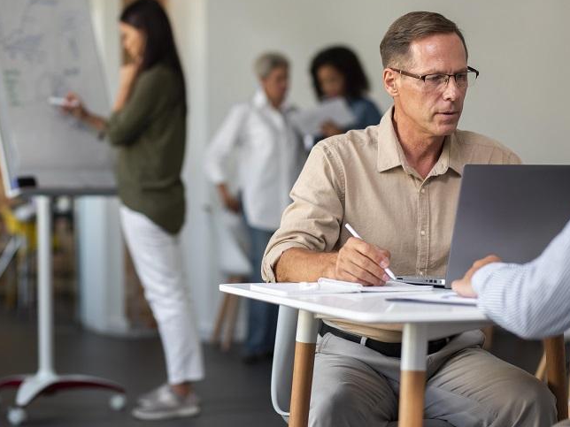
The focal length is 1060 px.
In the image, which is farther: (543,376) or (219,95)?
(219,95)

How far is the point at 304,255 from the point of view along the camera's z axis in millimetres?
2081

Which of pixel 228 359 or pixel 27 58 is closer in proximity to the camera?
pixel 27 58

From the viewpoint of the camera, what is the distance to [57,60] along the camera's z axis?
422 cm

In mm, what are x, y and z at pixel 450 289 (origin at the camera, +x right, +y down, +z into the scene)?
(284, 131, 1832)

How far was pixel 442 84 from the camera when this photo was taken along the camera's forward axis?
7.01 feet

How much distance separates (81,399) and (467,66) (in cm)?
273

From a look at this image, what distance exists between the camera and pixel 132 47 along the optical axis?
400 cm

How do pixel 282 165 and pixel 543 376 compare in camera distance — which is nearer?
pixel 543 376

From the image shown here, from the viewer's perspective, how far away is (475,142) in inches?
89.6

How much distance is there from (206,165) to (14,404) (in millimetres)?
1692

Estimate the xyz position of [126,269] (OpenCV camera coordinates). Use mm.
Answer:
(-941, 330, 6271)

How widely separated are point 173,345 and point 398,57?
2.07 metres

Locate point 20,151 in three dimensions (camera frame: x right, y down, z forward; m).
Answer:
(-1.00, -0.23, 3.99)

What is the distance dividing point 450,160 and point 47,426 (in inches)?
88.1

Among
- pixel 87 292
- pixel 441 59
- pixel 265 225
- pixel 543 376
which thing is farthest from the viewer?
pixel 87 292

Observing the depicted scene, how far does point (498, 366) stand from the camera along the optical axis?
205 centimetres

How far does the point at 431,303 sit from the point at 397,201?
578 millimetres

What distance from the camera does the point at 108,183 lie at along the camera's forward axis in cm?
426

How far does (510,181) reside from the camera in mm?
1721

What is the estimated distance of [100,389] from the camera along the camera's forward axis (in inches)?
177

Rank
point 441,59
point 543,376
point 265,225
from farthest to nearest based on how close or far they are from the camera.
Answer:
point 265,225, point 543,376, point 441,59

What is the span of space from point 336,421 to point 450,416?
0.80 feet
